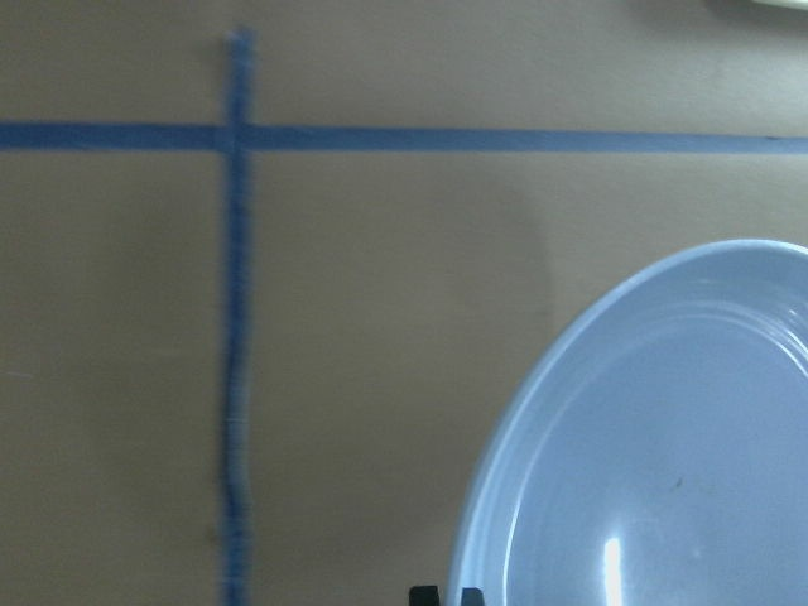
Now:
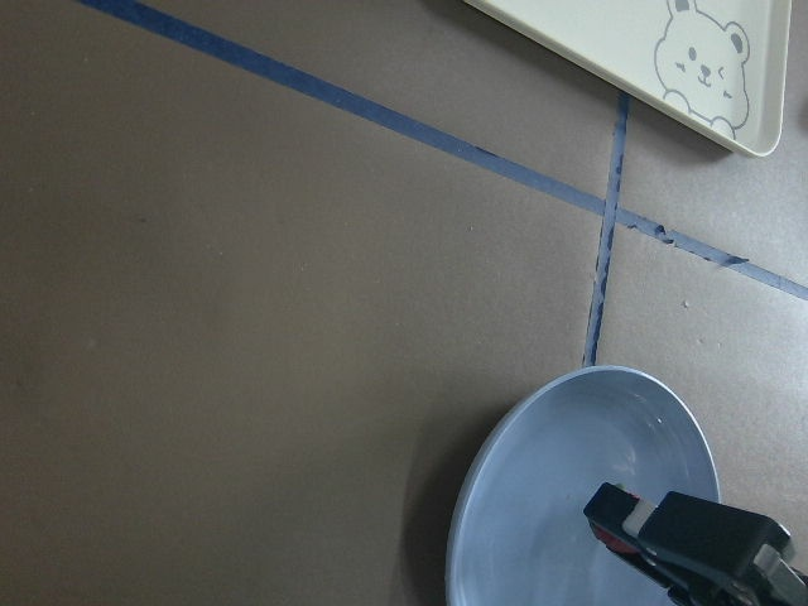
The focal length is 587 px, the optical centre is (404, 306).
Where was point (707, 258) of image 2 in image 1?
out of view
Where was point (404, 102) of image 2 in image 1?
[692, 120]
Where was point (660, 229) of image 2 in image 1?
out of view
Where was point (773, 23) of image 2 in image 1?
out of view
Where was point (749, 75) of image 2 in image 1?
out of view
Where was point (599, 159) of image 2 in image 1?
out of view
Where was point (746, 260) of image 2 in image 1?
out of view
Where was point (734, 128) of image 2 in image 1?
out of view
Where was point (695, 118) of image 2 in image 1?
out of view
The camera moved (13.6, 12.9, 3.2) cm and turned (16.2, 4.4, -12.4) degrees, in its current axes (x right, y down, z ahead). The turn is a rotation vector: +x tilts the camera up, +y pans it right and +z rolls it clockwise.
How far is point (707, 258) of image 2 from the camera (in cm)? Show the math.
In image 1: out of view, so can't triangulate
Estimated depth: about 41.1 cm
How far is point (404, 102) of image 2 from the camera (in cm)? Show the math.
In image 1: (692, 120)
Lens distortion: small
Without the rotation = (692, 120) rotated by (-16.2, -4.4, 12.4) degrees = (643, 350)
Parallax in y = 350 - 102 = 248 px
Pixels from centre = 350 - 306 = 44 px
Depth = (focal length * move down - pixels from centre * move ahead) / parallax = (587 * 12.9 - 44 * 3.2) / 248 = (7572.3 - 140.8) / 248 = 7431.5 / 248 = 30.0 cm
